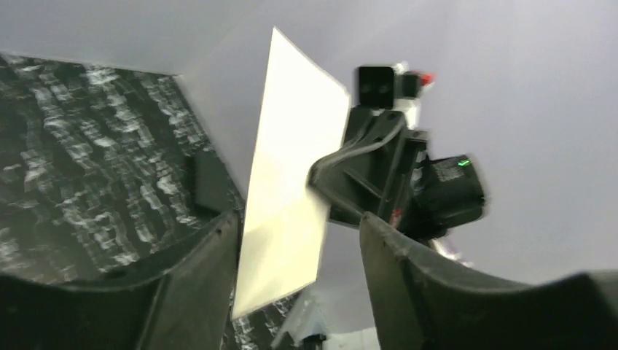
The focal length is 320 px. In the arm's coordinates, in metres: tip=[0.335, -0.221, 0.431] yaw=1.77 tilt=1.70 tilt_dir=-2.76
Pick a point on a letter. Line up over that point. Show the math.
Letter: pixel (291, 168)
Where the gripper would land: (268, 231)
Gap right in the image ≈ -0.007 m (measured in the arm's xy plane; from this camera angle, the point appears right of the landing spot)
Gap up in the image ≈ 0.029 m
Image right, in the arm's axes = (cos(yaw), sin(yaw)) = (cos(1.77), sin(1.77)) = (-0.198, 0.980)
Image up, in the arm's axes = (-sin(yaw), cos(yaw)) = (-0.980, -0.198)
Move = gap right × image right + gap up × image up = -0.007 × (-0.198, 0.980) + 0.029 × (-0.980, -0.198) = (-0.027, -0.013) m
Target = tip + move = (0.335, -0.221) + (-0.027, -0.013) = (0.308, -0.234) m
Distance to move = √((-0.027)² + (-0.013)²) = 0.030 m
Lined up before moving (within 0.02 m)? 0.030 ≥ 0.02, so no
